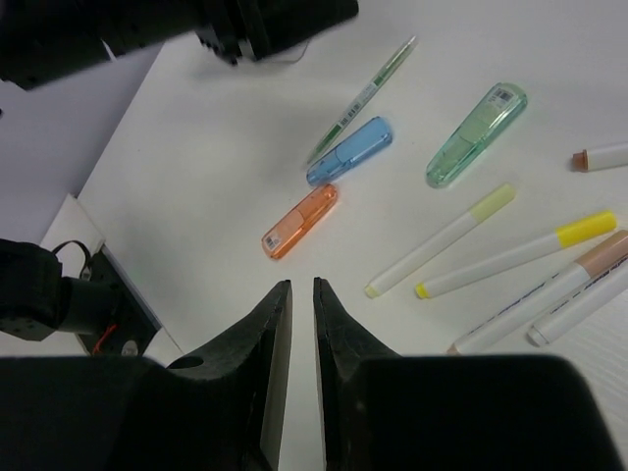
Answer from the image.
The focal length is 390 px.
Need the farther of the bright yellow cap at (587, 229) and the pale yellow cap at (494, 202) from the camera.
Answer:
The pale yellow cap.
Camera-to-orange marker at (299, 220) range?
Answer:
34.1 centimetres.
What depth would a depth sensor at the camera report for the point at (104, 224)?
Answer:
56.1 centimetres.
Is distance camera to the point at (213, 312) smaller than 70 centimetres?
Answer:
Yes.
Depth reading at the point at (133, 309)?
Answer:
45.0 centimetres.
How far does the point at (45, 211) lie from the point of view of this shot?
Answer:
64.6 centimetres.
Compare the depth of the point at (52, 163) and the point at (469, 148). Which is farther?
Answer:
The point at (52, 163).
Give me the depth of the point at (560, 190).
Answer:
24.3 centimetres.
